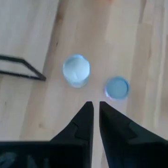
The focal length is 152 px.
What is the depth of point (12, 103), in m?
0.444
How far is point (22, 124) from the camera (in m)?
0.432
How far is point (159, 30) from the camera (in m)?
0.480
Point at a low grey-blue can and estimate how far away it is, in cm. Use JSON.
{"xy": [117, 87], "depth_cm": 42.3}
